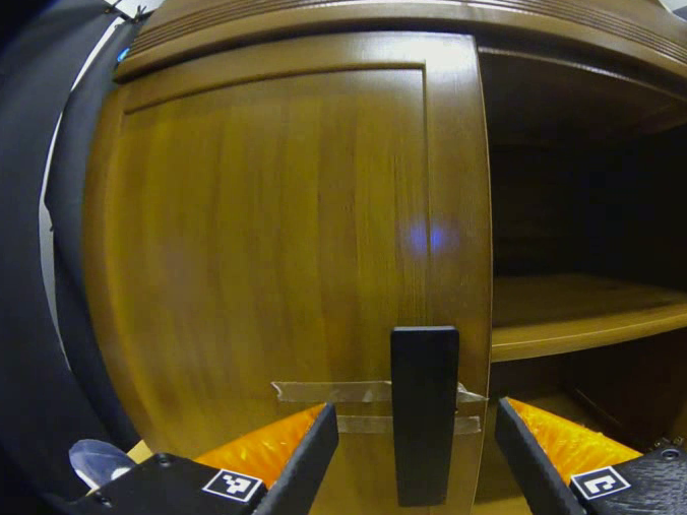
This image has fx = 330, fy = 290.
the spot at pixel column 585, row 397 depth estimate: 0.370 m.
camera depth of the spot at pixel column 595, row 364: 0.358 m.
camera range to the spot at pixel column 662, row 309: 0.150 m.
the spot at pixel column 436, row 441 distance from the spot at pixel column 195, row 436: 0.171 m.
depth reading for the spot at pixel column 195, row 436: 0.186 m.
